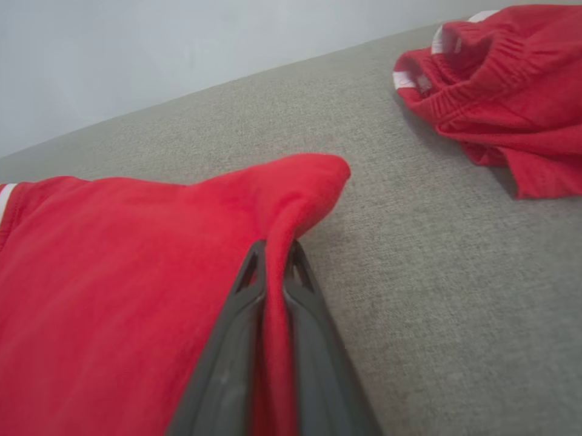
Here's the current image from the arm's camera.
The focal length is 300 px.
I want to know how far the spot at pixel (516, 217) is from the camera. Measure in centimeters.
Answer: 13.8
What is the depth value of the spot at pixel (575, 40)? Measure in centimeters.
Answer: 13.6
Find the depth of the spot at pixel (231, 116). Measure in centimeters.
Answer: 26.6
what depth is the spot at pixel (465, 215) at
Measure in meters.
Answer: 0.145
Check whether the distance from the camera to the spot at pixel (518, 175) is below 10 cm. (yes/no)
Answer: no
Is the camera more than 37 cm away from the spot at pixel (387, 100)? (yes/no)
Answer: no
